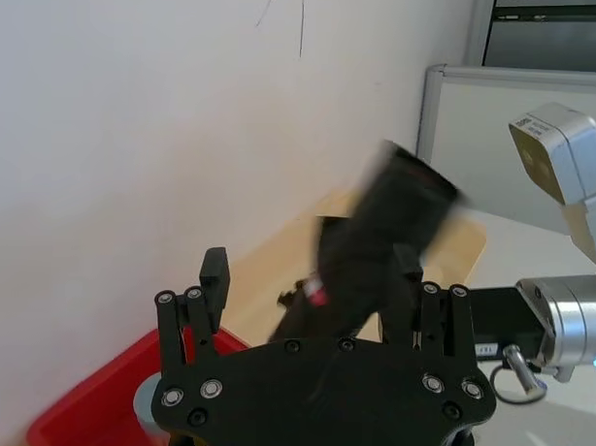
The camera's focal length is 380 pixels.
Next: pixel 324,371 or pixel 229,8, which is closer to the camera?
pixel 324,371

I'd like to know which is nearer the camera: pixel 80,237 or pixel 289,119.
pixel 80,237

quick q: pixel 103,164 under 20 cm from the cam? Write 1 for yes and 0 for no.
0

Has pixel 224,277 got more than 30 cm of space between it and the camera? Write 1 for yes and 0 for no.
0

